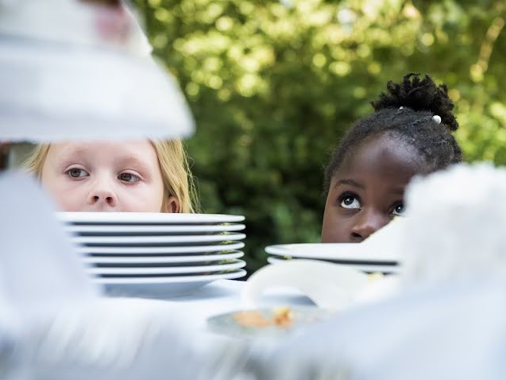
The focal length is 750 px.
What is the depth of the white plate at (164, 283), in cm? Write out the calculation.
Opposite edges: (101, 286), (244, 276)
Physical size ≈ 16.7 cm
Apparent size = √((244 − 101)² + (286 − 276)²) = 143 px
Distance from the camera = focal length × physical size / apparent size = 750 × 16.7 / 143 = 87.6 cm
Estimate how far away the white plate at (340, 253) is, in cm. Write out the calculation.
Opposite edges: (265, 253), (396, 257)
Physical size ≈ 14.6 cm
Apparent size = √((396 − 265)² + (257 − 253)²) = 131 px
Distance from the camera = focal length × physical size / apparent size = 750 × 14.6 / 131 = 83.6 cm
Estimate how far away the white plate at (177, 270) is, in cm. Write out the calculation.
Opposite edges: (93, 274), (245, 265)
Physical size ≈ 17.5 cm
Apparent size = √((245 − 93)² + (274 − 265)²) = 152 px
Distance from the camera = focal length × physical size / apparent size = 750 × 17.5 / 152 = 86.3 cm
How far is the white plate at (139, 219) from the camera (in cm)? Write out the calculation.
Opposite edges: (59, 218), (245, 218)
Physical size ≈ 21.6 cm
Apparent size = 245 − 59 = 186 px
Distance from the camera = focal length × physical size / apparent size = 750 × 21.6 / 186 = 87.1 cm
